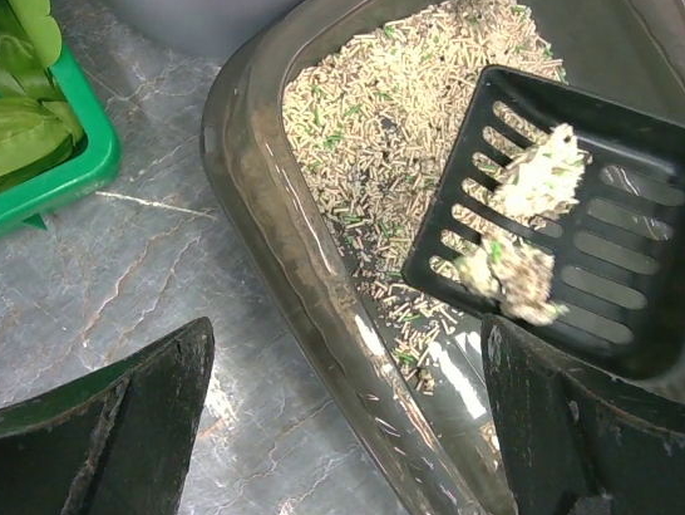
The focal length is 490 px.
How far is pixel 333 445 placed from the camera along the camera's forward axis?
0.294 m

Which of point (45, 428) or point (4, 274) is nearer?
point (45, 428)

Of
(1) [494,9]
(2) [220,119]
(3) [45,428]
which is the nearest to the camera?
(3) [45,428]

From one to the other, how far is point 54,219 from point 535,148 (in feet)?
0.846

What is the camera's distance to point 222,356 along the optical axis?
0.289 m

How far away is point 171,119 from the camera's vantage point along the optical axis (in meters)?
0.295

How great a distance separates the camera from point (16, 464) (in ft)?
0.205

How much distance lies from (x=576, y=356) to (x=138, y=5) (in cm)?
26.4

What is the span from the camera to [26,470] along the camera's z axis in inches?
2.53

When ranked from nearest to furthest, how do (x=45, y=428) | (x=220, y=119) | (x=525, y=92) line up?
(x=45, y=428), (x=525, y=92), (x=220, y=119)

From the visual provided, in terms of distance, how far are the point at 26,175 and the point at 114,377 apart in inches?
7.87

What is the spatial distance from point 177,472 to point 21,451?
6.2cm

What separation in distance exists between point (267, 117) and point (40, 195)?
0.115m

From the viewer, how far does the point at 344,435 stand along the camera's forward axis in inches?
11.61

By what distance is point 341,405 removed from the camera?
0.750 feet

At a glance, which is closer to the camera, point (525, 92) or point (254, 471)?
point (525, 92)

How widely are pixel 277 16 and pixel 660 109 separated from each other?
225 mm

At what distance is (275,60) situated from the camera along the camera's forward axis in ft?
0.648

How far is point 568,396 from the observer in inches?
3.52

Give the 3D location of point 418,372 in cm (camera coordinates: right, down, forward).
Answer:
(4.7, 7.1, 30.1)

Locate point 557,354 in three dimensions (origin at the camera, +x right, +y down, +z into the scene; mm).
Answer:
(49, 22, 111)

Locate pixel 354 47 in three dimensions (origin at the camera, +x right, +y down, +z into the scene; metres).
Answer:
(0.007, -0.124, 0.293)

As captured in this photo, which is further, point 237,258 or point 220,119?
point 237,258
